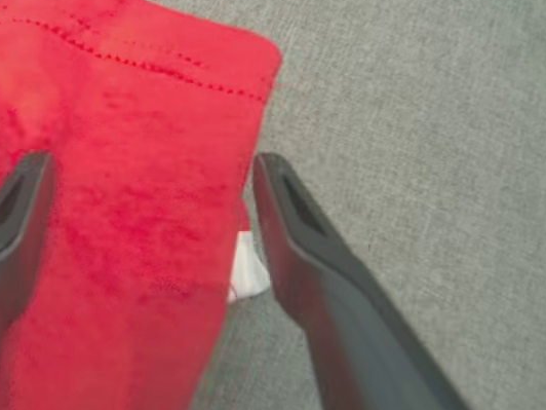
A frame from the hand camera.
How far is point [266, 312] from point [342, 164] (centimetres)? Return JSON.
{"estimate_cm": 5.2}

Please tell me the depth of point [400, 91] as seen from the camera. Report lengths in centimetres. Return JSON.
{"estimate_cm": 17.9}

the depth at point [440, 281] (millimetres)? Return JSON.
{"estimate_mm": 168}

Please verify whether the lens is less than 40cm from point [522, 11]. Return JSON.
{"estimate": true}

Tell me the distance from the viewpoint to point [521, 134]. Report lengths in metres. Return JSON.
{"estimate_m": 0.190}

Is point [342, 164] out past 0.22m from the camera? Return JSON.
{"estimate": false}

